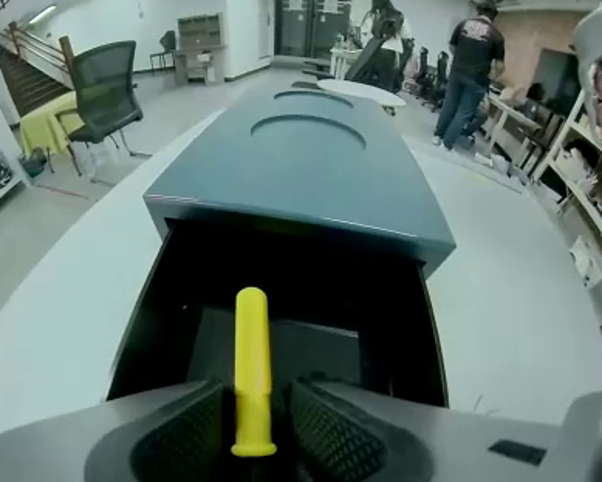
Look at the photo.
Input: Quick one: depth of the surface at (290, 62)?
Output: 5539 millimeters, roughly.
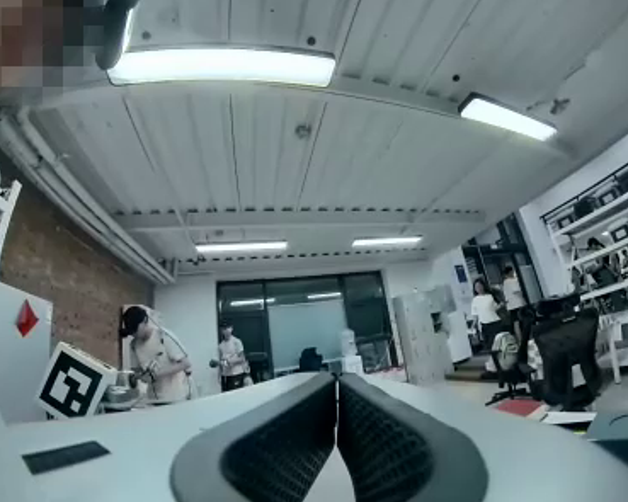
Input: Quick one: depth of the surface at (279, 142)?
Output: 2267 millimeters, roughly.
